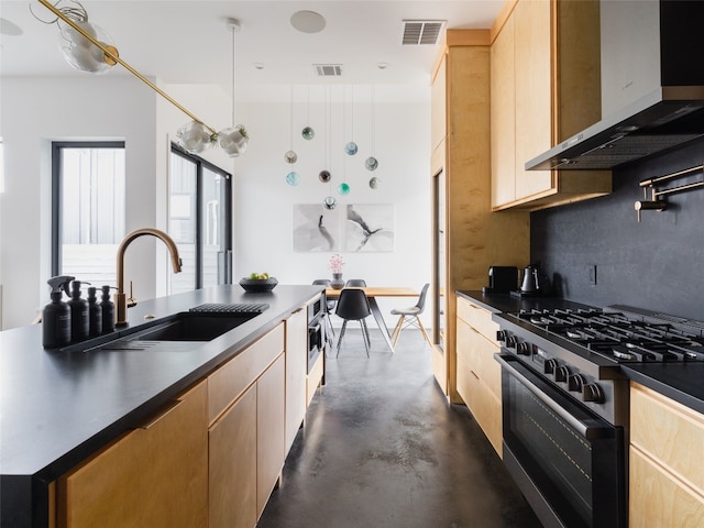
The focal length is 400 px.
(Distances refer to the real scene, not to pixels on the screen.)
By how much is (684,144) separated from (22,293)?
17.3 ft

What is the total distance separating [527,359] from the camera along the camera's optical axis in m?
1.57

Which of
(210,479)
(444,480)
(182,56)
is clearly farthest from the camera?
(182,56)

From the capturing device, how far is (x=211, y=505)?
1102 mm

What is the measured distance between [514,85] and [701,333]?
173cm

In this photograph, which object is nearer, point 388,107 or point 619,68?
point 619,68

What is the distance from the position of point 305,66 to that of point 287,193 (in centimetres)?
284

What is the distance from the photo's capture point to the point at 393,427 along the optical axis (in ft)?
8.76

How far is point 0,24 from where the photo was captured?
9.99 ft

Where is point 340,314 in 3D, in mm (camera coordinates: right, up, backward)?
(-135, -583, -4660)

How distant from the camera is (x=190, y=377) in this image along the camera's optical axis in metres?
0.94

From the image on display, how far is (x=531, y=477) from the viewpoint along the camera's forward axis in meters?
1.54

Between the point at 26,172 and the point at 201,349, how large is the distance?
4.16m

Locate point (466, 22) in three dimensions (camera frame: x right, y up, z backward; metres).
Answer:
(0.82, 1.73, -2.87)

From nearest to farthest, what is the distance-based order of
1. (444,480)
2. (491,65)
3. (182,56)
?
(444,480), (491,65), (182,56)

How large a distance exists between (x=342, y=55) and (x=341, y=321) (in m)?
3.98

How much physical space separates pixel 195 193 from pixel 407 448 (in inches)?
160

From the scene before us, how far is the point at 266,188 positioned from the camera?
6.34 m

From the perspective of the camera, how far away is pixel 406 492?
195 centimetres

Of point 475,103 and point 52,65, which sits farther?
point 52,65

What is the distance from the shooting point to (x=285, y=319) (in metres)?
2.04

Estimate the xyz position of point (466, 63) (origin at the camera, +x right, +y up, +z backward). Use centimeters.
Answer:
(85, 149, -296)
